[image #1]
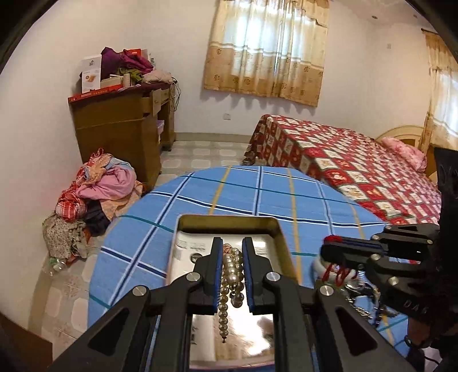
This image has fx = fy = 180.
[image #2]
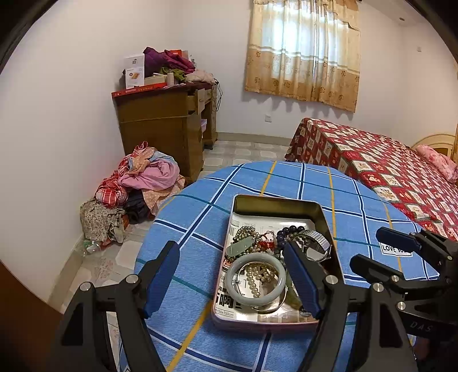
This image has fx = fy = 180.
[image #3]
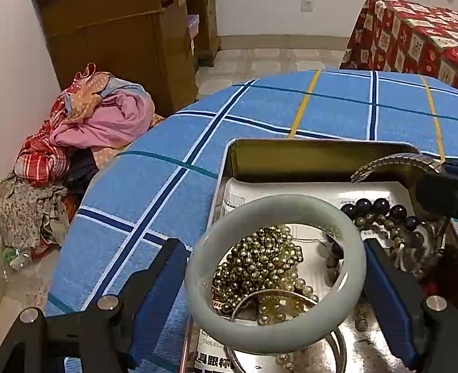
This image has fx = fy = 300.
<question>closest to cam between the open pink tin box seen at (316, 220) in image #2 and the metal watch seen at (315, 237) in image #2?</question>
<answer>metal watch</answer>
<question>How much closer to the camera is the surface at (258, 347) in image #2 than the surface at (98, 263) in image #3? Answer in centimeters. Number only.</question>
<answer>5.6</answer>
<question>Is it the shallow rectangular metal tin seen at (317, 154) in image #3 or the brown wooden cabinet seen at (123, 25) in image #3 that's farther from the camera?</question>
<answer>brown wooden cabinet</answer>
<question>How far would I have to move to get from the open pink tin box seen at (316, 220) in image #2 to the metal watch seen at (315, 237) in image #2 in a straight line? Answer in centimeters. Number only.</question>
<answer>7.2</answer>
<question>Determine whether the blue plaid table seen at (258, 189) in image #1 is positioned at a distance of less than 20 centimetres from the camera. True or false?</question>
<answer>False</answer>
